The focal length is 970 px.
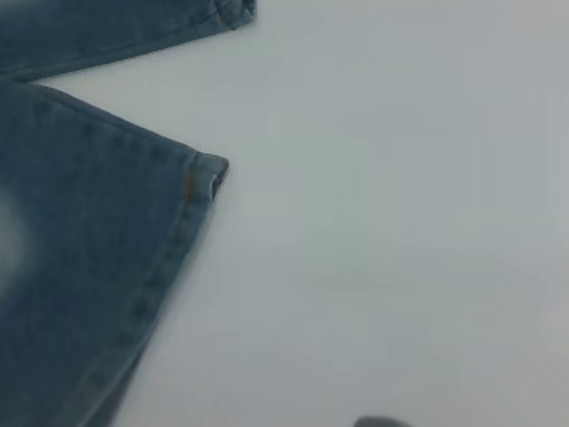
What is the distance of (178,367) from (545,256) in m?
0.179

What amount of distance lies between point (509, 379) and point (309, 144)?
0.514 ft

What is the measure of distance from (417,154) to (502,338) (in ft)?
0.350

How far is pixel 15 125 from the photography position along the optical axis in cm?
54.6

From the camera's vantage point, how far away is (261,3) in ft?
1.824

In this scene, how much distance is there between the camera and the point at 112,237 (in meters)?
0.499

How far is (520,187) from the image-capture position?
0.478 metres

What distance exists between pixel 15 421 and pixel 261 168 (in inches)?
6.78

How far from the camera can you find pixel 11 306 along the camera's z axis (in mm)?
480

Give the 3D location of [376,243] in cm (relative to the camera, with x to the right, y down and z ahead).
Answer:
(4.4, 1.5, 46.7)

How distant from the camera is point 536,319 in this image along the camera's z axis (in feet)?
1.445

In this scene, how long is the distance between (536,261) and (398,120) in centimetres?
10.3

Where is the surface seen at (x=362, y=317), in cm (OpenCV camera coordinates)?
(3.6, 4.8, 44.8)

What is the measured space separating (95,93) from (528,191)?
24.7 centimetres

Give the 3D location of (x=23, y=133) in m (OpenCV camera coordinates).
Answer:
(-0.146, -0.045, 0.543)

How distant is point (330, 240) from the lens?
0.471 m

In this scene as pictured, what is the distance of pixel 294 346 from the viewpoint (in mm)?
448

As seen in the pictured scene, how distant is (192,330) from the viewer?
1.527 ft
